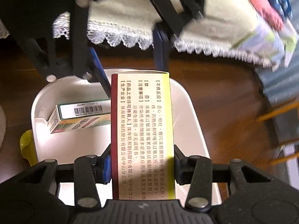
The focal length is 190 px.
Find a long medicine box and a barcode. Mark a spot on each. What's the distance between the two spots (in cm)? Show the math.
Long medicine box: pixel (144, 135), depth ≈ 11.9 cm
Barcode: pixel (88, 110), depth ≈ 21.9 cm
Offset across the image ≈ 6.7 cm
Depth offset = 21.9 − 11.9 = 10.0 cm
Straight-line distance = √(offset across the image² + depth offset²) = √(6.7² + 10.0²) = 12.0 cm
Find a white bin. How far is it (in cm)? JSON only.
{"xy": [195, 122], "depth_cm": 29.0}
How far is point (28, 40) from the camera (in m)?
0.09
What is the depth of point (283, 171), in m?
1.28
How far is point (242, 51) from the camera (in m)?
0.85
